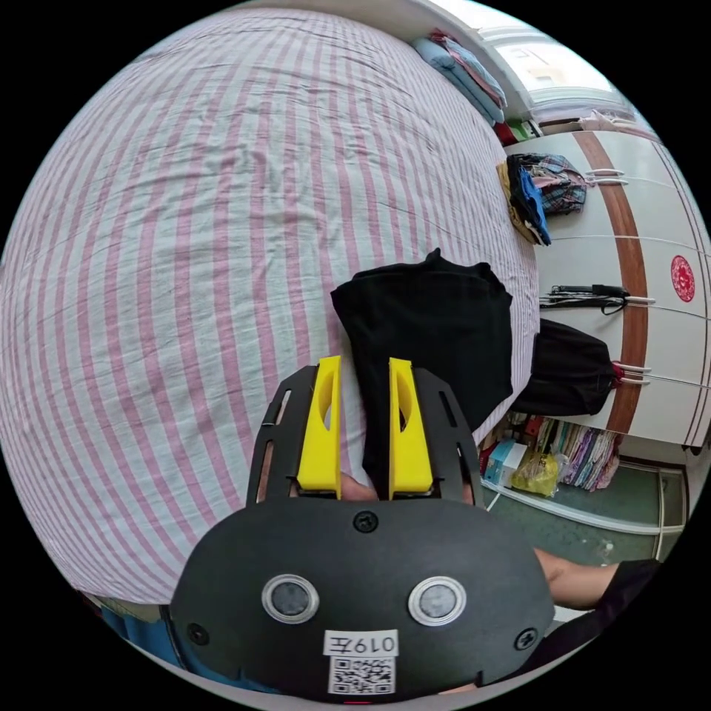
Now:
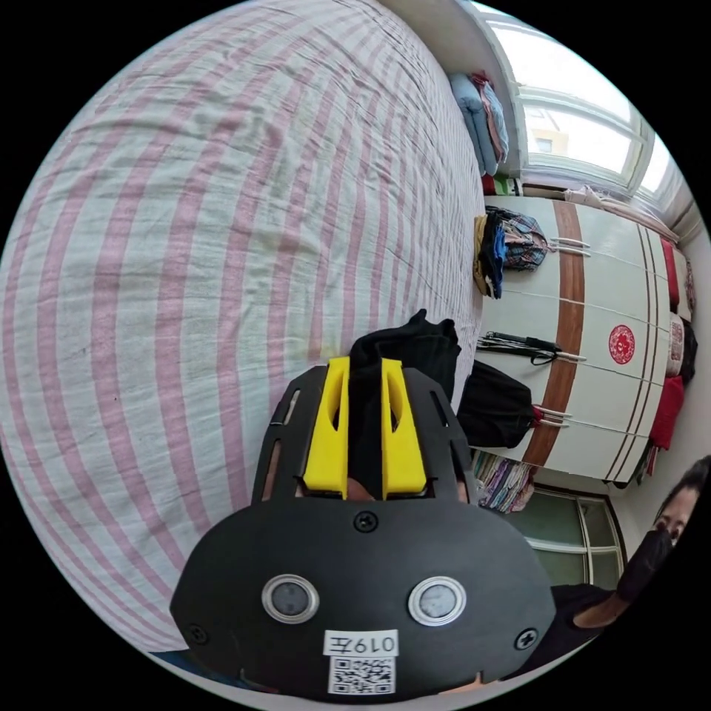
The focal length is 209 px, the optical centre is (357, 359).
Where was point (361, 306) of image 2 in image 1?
[364, 250]
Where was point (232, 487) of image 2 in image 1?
[268, 391]
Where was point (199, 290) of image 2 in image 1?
[237, 253]
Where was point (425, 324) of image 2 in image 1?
[445, 262]
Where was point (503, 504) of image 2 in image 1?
[588, 481]
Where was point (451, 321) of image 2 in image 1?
[486, 264]
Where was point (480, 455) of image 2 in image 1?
[564, 427]
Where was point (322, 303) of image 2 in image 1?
[327, 251]
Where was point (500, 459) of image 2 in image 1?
[584, 429]
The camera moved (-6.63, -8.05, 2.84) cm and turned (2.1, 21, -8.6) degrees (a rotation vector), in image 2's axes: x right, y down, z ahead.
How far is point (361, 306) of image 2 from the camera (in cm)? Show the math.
In image 1: (364, 250)
Lens distortion: too large to triangulate
Depth by eye ~ 21.9 cm
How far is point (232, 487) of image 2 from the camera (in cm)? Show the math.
In image 1: (268, 391)
Lens distortion: too large to triangulate
Depth by eye ~ 12.9 cm
